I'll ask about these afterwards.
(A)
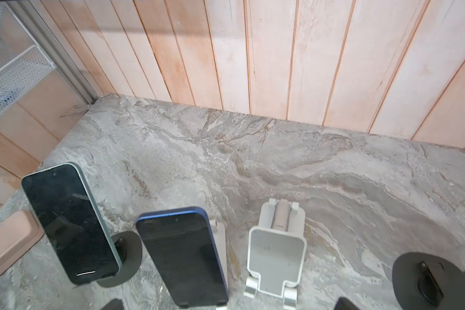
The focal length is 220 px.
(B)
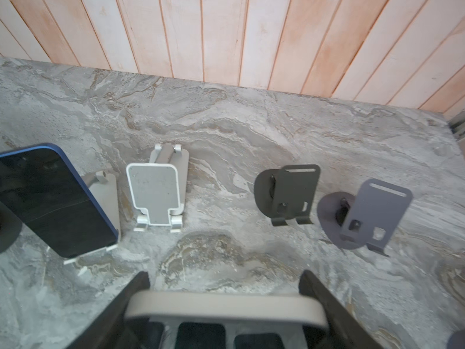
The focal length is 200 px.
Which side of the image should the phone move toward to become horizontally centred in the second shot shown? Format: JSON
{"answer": "right"}
